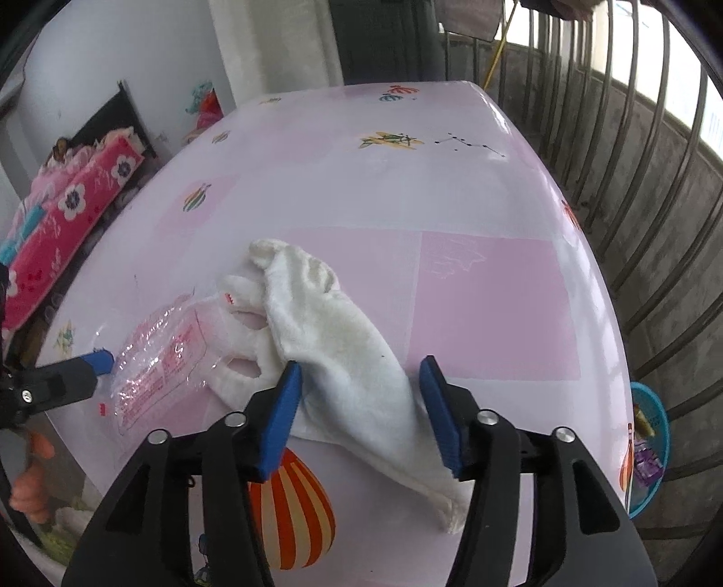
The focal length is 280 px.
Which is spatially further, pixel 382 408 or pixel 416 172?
pixel 416 172

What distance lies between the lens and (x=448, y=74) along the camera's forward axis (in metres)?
1.06

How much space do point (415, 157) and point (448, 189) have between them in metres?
0.06

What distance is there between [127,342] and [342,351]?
0.566 feet

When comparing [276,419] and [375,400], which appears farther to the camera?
[375,400]

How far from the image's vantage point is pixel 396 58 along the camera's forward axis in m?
0.67

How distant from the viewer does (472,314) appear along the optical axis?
0.14 metres

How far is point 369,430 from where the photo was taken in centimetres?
10.4

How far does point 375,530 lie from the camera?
84mm

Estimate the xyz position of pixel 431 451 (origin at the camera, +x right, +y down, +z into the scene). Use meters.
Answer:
(0.029, 0.063, 0.098)

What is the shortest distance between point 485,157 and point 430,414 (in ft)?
0.81

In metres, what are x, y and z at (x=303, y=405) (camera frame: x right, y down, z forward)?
(-0.025, 0.049, 0.117)

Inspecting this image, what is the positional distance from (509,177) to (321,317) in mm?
206

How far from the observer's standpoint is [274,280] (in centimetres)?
14.8

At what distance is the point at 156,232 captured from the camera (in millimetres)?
237

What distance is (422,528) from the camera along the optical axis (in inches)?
3.23

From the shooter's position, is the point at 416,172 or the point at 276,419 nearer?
the point at 276,419

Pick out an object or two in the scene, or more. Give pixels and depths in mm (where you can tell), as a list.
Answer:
- blue basket (649, 452)
- railing (655, 149)
- white cloth (335, 352): 121 mm
